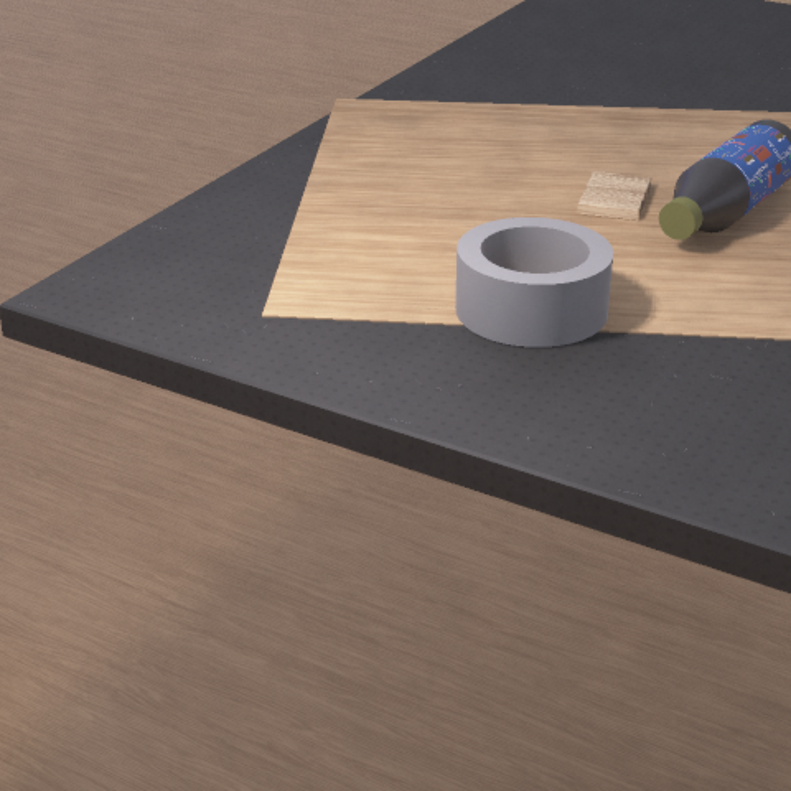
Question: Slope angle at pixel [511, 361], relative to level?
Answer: 0 deg

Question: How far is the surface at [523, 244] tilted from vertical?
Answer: 0 deg

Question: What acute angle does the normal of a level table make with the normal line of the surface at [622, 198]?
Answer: 0 deg

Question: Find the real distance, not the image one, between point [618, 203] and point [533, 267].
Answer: 15.1cm

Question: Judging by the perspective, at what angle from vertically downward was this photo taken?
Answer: 59 deg

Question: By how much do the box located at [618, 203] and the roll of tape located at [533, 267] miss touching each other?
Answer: 11.9cm

